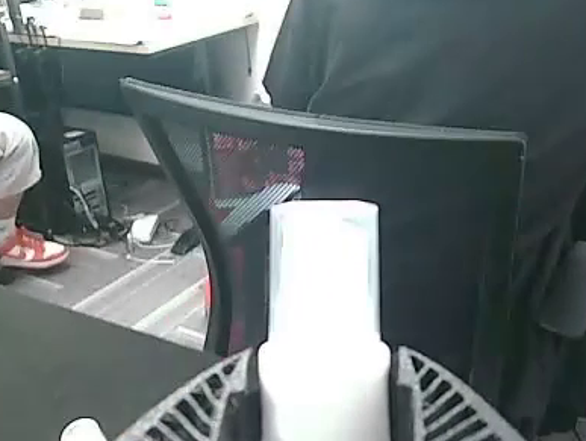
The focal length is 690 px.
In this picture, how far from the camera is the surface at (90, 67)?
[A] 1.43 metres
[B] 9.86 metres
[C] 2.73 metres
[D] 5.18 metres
[C] 2.73 metres
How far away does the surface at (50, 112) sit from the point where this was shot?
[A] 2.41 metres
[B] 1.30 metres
[A] 2.41 metres
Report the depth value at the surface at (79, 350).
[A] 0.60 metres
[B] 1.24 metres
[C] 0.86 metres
[A] 0.60 metres
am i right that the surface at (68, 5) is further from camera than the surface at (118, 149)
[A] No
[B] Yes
[A] No
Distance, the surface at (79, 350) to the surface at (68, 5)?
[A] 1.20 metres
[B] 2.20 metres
[B] 2.20 metres
